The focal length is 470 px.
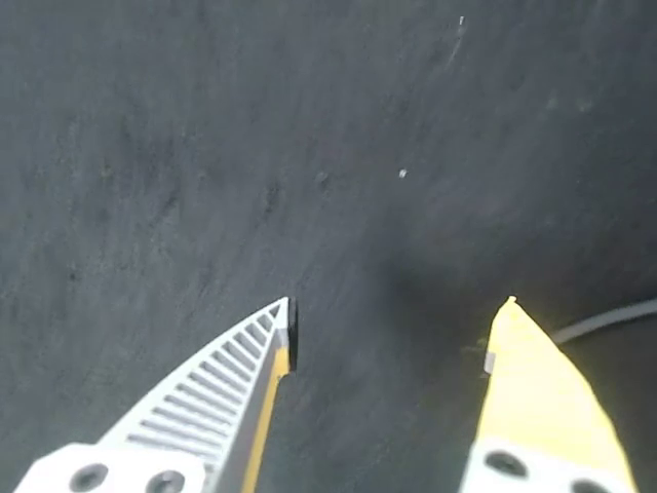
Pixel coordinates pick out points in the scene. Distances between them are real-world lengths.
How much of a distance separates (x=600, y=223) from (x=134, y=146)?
6.35 inches

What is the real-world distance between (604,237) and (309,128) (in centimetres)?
10.3

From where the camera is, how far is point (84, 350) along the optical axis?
179mm

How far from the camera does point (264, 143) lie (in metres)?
0.164

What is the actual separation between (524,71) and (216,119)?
10.4cm

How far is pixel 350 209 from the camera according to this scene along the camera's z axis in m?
0.162

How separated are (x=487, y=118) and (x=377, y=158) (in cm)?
3.8

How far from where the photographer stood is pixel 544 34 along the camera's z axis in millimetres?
149

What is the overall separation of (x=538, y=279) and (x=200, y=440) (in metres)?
0.121

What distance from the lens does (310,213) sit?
0.539 feet

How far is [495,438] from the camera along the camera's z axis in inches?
3.14

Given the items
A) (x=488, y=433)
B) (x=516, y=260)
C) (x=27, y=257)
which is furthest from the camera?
(x=27, y=257)

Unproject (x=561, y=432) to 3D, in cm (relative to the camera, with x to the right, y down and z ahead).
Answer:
(4.2, 3.3, 8.0)

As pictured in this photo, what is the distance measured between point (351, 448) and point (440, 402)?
36 millimetres

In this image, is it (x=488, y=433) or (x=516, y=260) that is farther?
(x=516, y=260)

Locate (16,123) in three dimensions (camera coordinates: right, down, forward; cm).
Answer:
(-11.2, -4.4, 17.5)

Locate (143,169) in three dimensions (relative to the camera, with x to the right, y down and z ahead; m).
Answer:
(-0.063, -0.026, 0.170)

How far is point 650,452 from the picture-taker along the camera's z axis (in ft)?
0.513

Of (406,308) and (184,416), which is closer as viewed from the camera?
(184,416)

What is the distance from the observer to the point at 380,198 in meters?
0.160

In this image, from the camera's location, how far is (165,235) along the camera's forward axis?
0.564 ft

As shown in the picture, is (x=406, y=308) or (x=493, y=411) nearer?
(x=493, y=411)

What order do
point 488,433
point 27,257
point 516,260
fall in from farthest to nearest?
point 27,257 → point 516,260 → point 488,433
